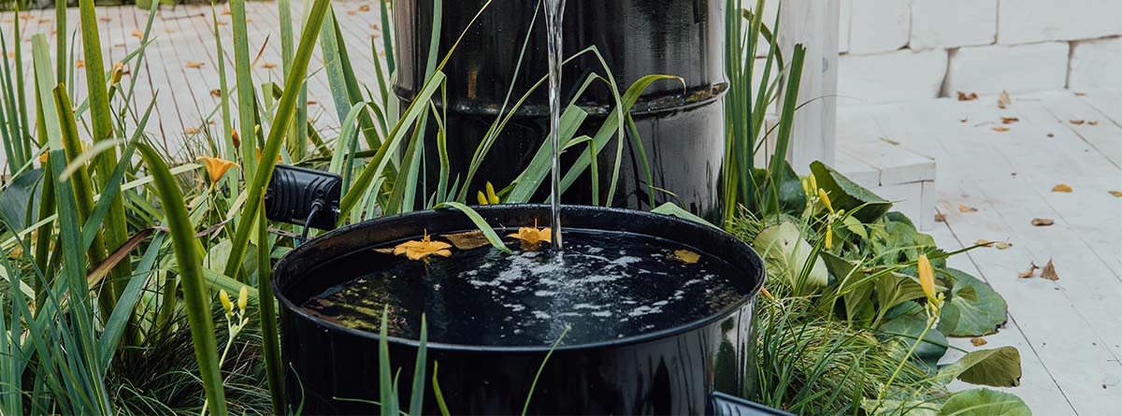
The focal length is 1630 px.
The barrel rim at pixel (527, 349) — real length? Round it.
0.6 m
